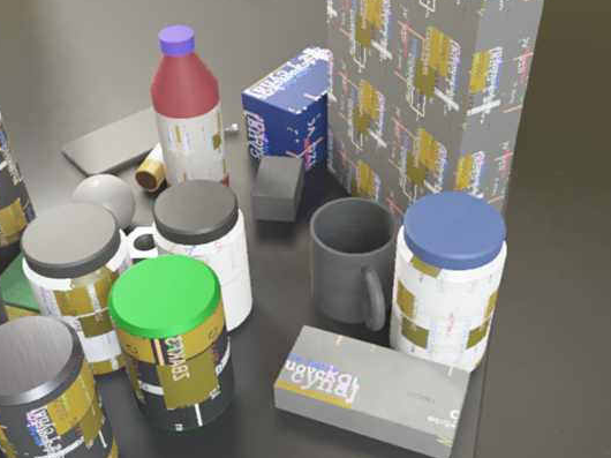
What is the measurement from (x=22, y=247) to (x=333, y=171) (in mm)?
333

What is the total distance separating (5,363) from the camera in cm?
42.3

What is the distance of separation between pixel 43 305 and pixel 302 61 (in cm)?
38.4

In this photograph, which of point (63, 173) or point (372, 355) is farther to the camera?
point (63, 173)

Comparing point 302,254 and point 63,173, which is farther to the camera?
point 63,173

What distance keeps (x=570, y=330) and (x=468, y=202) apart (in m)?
1.209

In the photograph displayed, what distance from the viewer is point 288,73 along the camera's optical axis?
0.750 meters

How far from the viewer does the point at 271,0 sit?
1054mm

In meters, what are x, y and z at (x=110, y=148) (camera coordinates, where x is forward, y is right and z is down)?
(0.776, -0.207, -0.085)

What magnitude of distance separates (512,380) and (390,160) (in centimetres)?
101.5

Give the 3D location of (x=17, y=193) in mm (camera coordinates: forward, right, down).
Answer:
(659, -258, -32)

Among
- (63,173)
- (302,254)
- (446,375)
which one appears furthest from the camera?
(63,173)

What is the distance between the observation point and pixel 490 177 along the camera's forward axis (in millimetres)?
563

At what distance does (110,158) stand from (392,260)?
0.344m

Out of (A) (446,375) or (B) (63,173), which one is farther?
(B) (63,173)

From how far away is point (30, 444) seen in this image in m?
0.433

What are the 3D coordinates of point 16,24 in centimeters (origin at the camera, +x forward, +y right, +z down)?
(101.3, -39.9, -28.2)

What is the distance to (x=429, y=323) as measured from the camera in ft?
1.676

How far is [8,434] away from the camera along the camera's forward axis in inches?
16.81

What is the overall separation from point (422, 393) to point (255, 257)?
0.214 m

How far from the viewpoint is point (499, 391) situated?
148.2 centimetres

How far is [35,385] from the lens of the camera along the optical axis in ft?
1.349

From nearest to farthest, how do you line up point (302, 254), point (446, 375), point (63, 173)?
point (446, 375)
point (302, 254)
point (63, 173)
